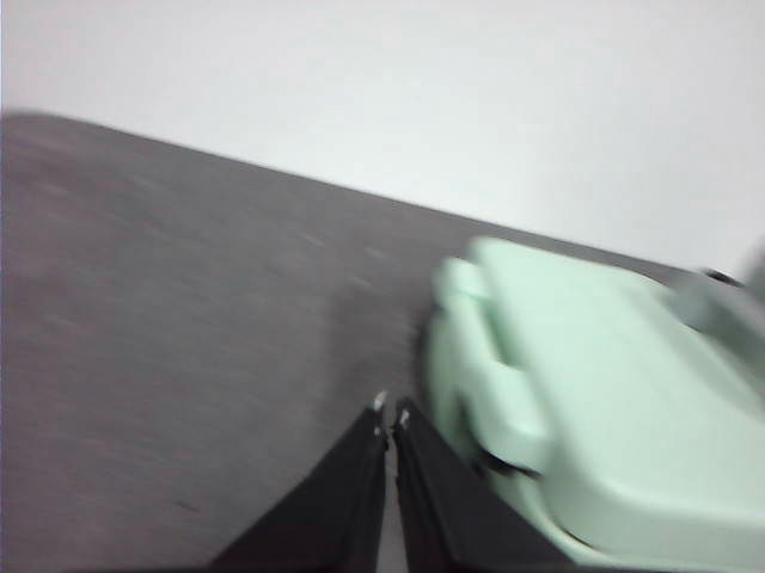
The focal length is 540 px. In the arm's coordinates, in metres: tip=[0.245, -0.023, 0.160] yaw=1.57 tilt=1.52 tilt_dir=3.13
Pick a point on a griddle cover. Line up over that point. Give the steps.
Griddle cover: pixel (599, 429)
Spot straight below the gripper: below the picture
Error right in the picture: about 0.106 m
Error up in the picture: about 0.093 m
Picture right, in the arm's axes = (cos(yaw), sin(yaw)) = (cos(1.57), sin(1.57)) = (0.001, 1.000)
Picture up, in the arm's axes = (-sin(yaw), cos(yaw)) = (-1.000, 0.001)
Move = error right * picture right + error up * picture up = 0.106 * (0.001, 1.000) + 0.093 * (-1.000, 0.001) = (-0.093, 0.106) m
Target = tip + move = (0.245, -0.023) + (-0.093, 0.106) = (0.152, 0.083) m
Length of the move = sqrt((-0.093)^2 + 0.106^2) = 0.141 m
Already lined up (within 0.02 m)? 0.141 >= 0.02, so no
